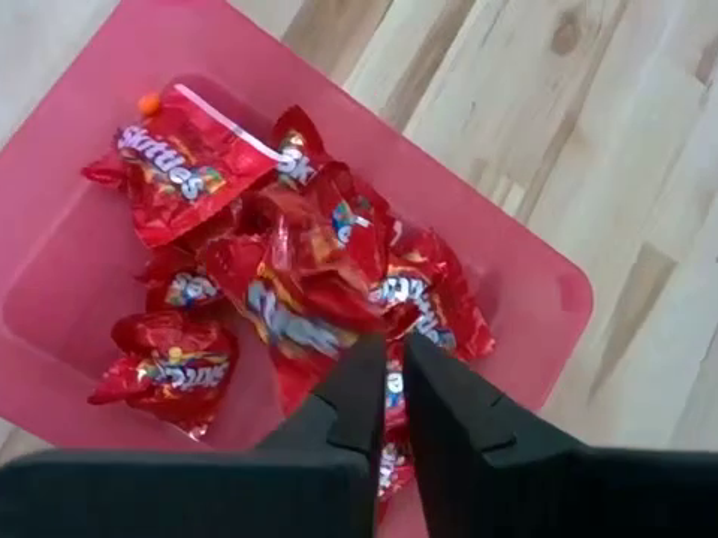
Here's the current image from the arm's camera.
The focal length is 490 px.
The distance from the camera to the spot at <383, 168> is 11in.
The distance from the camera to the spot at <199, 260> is 9in.
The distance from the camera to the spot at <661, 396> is 13in.
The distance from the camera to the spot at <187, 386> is 9in.
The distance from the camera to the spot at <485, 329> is 10in.
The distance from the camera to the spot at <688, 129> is 14in.
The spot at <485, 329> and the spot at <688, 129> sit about 9in from each other.
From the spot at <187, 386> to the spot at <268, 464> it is 8in.
